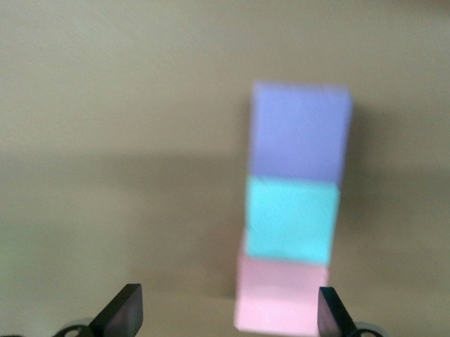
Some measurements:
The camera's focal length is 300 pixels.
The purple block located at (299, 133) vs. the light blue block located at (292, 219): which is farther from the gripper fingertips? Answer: purple block
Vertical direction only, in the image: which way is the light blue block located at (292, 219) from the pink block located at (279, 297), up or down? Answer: up
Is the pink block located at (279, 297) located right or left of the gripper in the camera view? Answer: right
